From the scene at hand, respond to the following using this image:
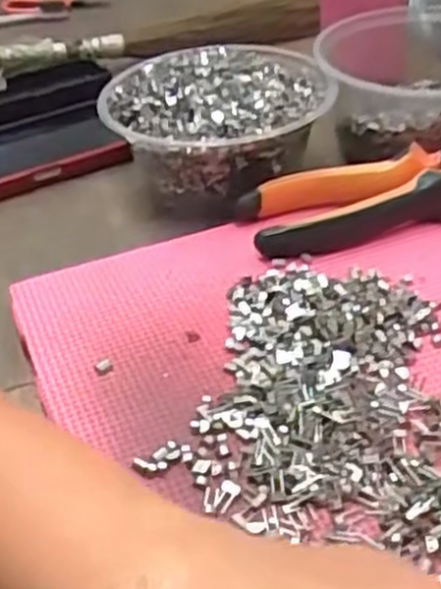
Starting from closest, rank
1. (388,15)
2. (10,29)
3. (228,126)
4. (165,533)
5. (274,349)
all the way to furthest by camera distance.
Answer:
1. (165,533)
2. (274,349)
3. (228,126)
4. (388,15)
5. (10,29)

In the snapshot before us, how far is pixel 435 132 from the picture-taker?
0.469 meters

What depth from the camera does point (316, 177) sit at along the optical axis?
0.442m

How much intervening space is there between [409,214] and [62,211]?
0.210 meters

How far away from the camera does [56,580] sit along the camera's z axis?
0.183 m

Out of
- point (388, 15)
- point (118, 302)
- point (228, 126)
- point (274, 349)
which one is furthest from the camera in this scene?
point (388, 15)

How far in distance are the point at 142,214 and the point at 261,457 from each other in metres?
0.223

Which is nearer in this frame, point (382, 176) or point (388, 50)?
point (382, 176)

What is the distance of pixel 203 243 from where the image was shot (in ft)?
1.413

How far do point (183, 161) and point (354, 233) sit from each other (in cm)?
10.2

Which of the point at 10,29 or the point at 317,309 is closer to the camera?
the point at 317,309

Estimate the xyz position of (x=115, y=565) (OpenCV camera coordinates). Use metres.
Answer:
(-0.025, 0.064, 0.181)

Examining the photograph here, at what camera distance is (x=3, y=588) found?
0.642 ft

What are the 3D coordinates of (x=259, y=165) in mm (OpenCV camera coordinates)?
(22, -72, 451)

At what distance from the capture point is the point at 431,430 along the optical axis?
12.23 inches

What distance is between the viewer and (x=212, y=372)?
345 millimetres

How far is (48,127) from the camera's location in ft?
1.894

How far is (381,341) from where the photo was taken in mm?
348

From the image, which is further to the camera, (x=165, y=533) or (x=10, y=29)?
(x=10, y=29)

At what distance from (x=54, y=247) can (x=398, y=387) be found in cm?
22.6

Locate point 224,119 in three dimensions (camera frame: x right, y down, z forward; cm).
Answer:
(0.2, -9.5, 43.9)

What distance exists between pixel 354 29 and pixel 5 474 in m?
0.429

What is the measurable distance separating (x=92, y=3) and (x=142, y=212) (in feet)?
1.288
